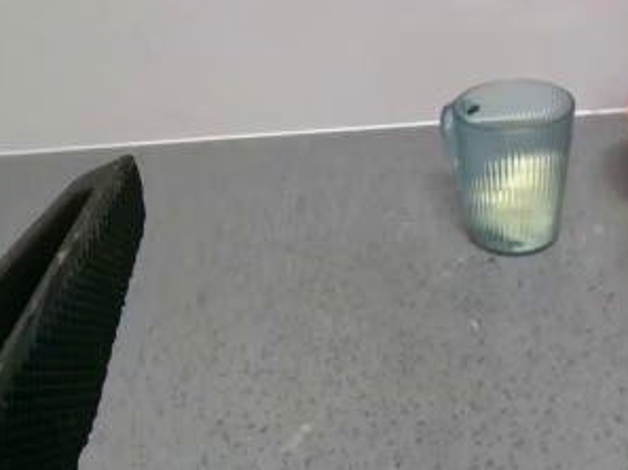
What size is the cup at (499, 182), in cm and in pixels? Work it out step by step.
Physical size ≈ 12.8 cm
Edge pixels: (491, 250), (512, 80)
Size in pixels = √((512 − 491)² + (250 − 80)²) = 171 px
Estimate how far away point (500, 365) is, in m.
0.421
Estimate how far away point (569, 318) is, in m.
0.447
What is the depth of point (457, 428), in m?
0.387
